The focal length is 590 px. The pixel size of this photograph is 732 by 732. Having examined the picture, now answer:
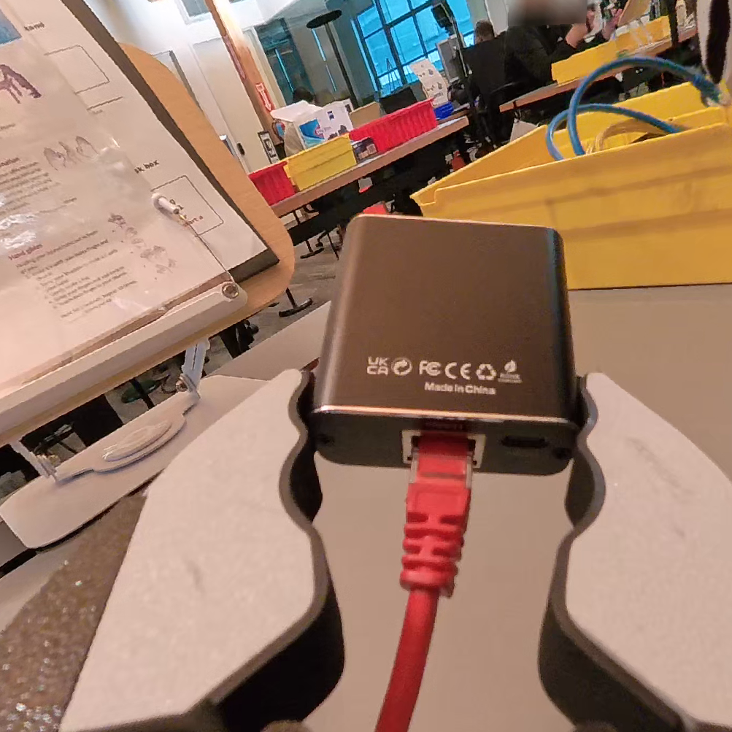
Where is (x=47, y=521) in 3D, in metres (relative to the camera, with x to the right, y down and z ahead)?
(-0.238, 0.123, 0.477)

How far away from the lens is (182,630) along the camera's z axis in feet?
0.230

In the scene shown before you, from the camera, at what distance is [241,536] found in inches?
3.29

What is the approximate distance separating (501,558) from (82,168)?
40.9cm

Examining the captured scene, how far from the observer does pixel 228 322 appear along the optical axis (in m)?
0.468

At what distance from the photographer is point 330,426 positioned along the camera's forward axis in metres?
0.117

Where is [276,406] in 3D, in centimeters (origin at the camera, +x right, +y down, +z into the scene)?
(-1.6, 0.9, 11.4)

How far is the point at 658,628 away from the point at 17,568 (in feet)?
1.545

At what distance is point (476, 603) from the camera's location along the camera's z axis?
0.221m

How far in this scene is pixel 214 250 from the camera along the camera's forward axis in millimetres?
473

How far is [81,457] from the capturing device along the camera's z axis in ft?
1.900

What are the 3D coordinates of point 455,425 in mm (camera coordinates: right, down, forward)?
(18, 12, 112)

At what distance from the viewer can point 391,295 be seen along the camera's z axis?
13.1 centimetres

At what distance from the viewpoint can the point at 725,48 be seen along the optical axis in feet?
1.426
